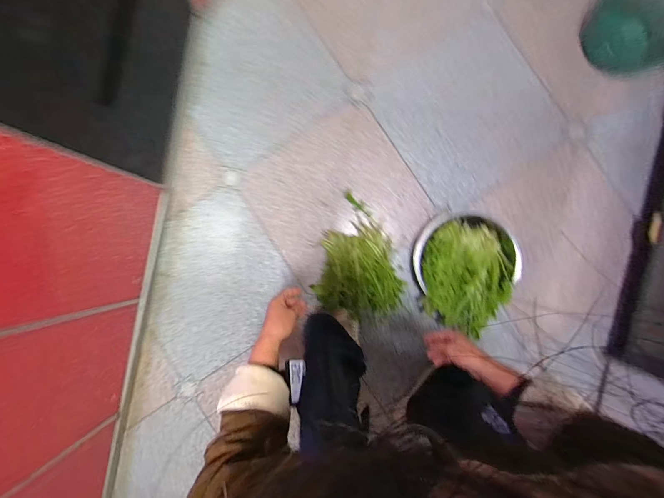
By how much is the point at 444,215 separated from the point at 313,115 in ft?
1.948

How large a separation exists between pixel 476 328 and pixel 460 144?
637 millimetres

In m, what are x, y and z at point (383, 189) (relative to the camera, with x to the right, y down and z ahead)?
(0.185, -0.217, 1.143)

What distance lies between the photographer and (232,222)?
114.6cm

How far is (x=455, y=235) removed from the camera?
41.97 inches

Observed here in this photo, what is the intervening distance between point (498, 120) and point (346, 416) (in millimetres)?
1061

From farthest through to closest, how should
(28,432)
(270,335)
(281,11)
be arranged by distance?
(281,11)
(28,432)
(270,335)

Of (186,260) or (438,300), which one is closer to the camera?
(438,300)

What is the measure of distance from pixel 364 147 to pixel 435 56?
1.273 ft

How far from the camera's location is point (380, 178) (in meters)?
1.140

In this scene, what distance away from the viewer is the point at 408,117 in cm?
113.0

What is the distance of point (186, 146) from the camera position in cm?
113.7

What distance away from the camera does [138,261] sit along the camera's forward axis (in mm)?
1019

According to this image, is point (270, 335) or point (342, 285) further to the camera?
point (342, 285)

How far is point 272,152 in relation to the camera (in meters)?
1.153

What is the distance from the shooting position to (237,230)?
3.766 ft

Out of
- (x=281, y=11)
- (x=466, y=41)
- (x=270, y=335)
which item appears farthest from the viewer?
(x=281, y=11)

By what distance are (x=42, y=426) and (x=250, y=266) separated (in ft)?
2.314

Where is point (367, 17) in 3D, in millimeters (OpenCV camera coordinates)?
(127, -834, 1137)

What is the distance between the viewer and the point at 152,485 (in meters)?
1.147

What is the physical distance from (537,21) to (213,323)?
1661 mm

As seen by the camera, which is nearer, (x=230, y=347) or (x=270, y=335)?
(x=270, y=335)

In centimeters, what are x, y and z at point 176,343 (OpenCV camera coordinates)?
(-57.0, 34.7, 115.6)
